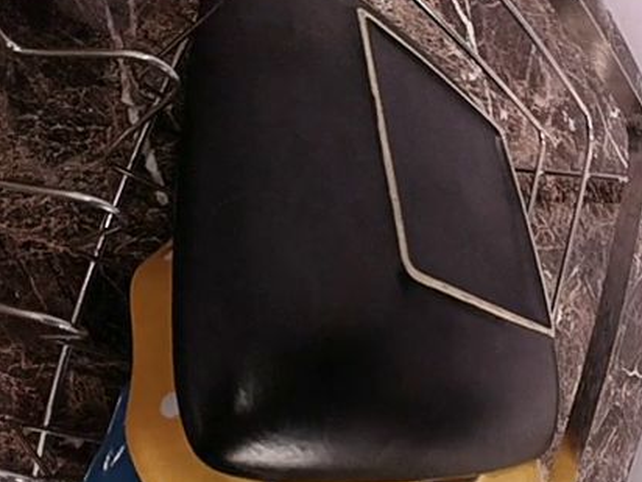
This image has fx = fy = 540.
> Check: the point at <419, 448> nearer than 6cm to camera?
No
> is the point at <30, 308> nearer to camera compared to the point at <257, 194>
No
> From where this photo was taken, how far away is the point at <617, 273>, in cm?
23.7cm
> Given the point at <70, 322> and the point at <563, 326>, return the one farther from the camera.
The point at <563, 326>
> Find the distance between the point at <315, 434> and the camera. Report lengths in cm.
10.8cm
